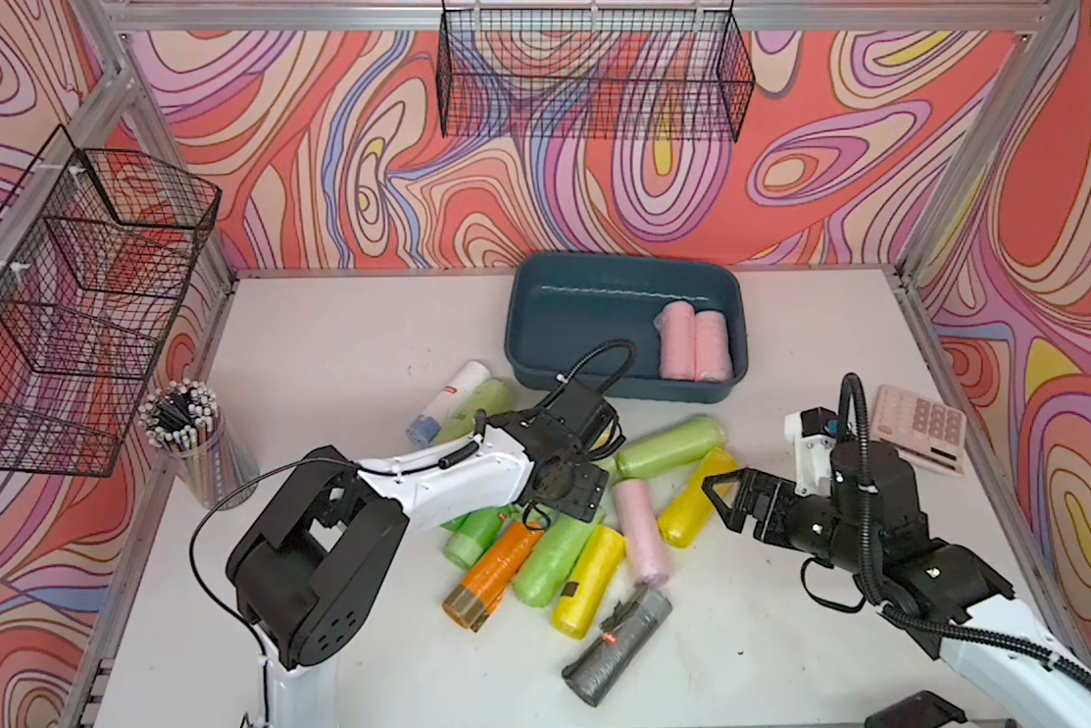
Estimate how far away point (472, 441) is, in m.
0.61
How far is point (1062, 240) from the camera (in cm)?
90.5
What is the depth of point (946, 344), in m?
1.18
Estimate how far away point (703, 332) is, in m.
1.10
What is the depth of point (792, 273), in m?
1.25
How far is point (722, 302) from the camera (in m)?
1.13
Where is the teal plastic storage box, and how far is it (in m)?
(553, 298), 1.182 m
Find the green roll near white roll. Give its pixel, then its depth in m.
(489, 395), 1.000 m
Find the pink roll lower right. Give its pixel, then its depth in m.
(712, 357), 1.066 m
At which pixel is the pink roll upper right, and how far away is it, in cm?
(675, 324), 109.6 cm
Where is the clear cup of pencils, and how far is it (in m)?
(184, 417), 0.871 m
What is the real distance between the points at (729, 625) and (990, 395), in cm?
54.7
